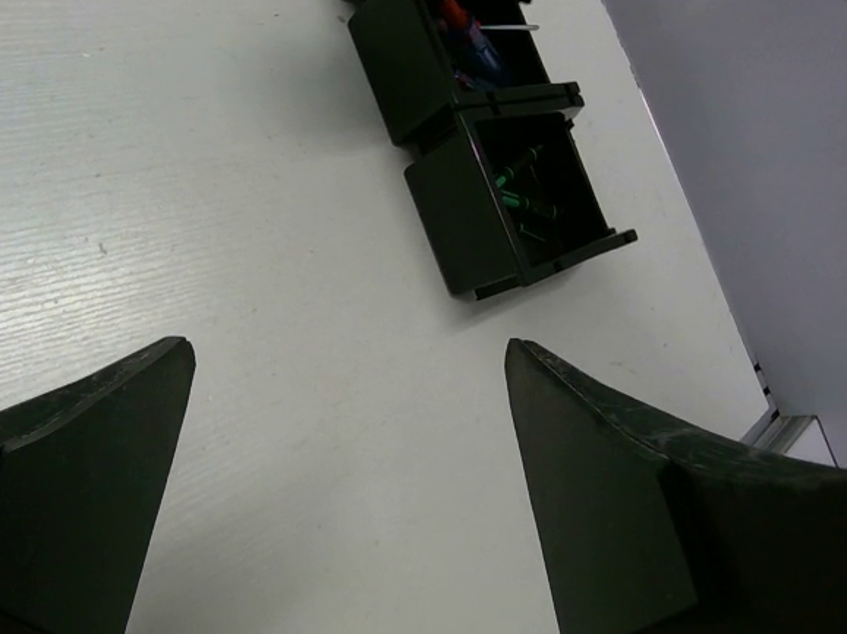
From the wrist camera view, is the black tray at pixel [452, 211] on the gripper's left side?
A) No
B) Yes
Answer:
A)
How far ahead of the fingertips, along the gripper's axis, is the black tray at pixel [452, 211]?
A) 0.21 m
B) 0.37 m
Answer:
A)
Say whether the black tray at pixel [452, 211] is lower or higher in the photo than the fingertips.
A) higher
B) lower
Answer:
A)
